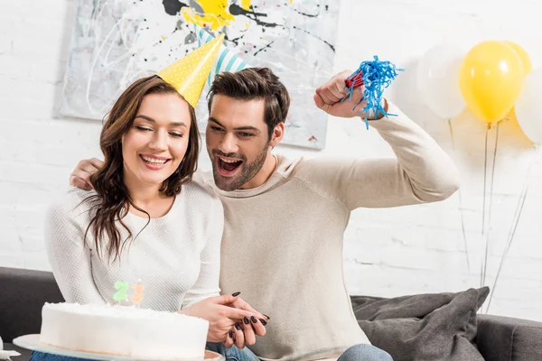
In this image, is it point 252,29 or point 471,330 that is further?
point 252,29

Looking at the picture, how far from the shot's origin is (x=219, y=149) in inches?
82.8

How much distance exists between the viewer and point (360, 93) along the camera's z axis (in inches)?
74.8

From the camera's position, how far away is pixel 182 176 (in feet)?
6.76

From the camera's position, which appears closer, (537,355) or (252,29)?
(537,355)

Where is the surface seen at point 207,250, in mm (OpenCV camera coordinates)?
(-173, 190, 1996)

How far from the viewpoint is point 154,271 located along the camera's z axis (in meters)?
1.85

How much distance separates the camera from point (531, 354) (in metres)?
2.20

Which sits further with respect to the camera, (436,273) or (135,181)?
(436,273)

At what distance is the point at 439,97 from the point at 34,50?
176cm

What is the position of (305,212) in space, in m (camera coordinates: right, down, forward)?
(0.10, 0.09, 2.13)

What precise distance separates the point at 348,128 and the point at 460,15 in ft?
2.49

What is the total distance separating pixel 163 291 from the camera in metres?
1.88

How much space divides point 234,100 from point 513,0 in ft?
6.30

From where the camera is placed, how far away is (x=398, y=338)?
243cm

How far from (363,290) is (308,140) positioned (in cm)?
73

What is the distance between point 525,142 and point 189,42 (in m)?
1.60

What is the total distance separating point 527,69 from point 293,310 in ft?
5.91

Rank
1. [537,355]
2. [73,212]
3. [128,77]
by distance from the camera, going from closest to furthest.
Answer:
[73,212] → [537,355] → [128,77]

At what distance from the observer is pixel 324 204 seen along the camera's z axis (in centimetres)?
215

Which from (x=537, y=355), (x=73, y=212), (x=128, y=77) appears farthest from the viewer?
(x=128, y=77)

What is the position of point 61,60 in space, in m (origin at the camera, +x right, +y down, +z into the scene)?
(-0.91, -0.52, 3.19)

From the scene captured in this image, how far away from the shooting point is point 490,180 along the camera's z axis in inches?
134
